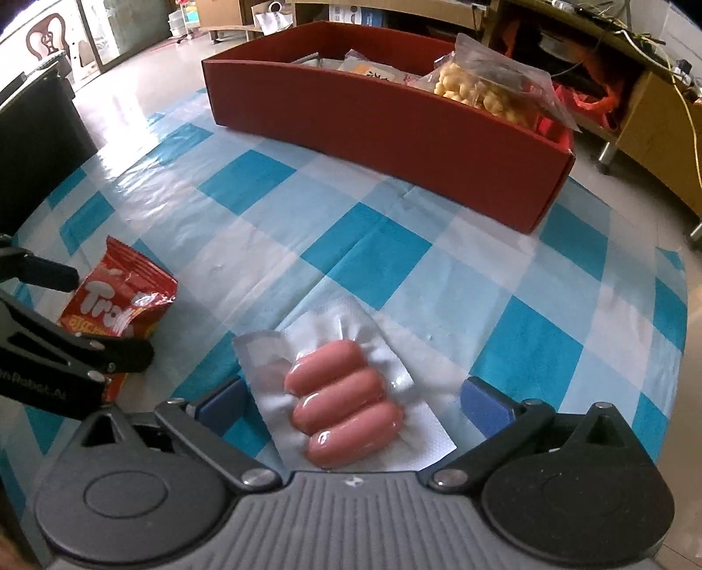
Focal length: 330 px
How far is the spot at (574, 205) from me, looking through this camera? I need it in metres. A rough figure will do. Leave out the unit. 0.21
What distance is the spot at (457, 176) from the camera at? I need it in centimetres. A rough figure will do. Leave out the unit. 19
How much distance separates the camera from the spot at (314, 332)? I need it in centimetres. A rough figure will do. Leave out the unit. 15
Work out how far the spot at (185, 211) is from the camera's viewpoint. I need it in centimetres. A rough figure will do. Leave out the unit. 20
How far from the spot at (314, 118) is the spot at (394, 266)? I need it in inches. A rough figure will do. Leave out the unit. 5
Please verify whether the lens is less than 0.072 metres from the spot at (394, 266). No
